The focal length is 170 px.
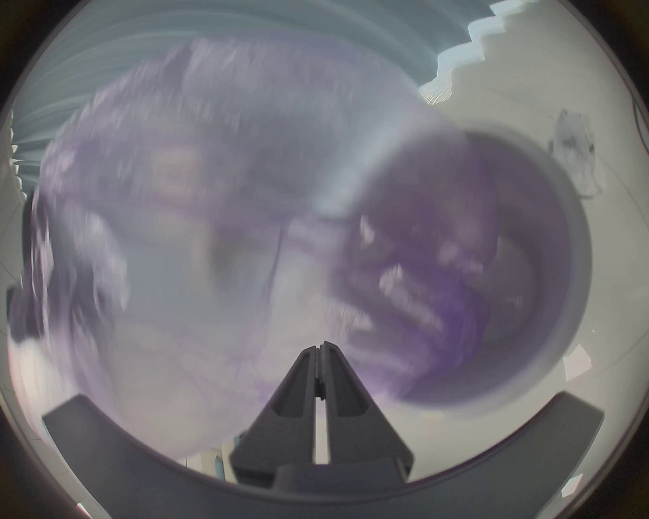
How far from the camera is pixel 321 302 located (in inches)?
5.83
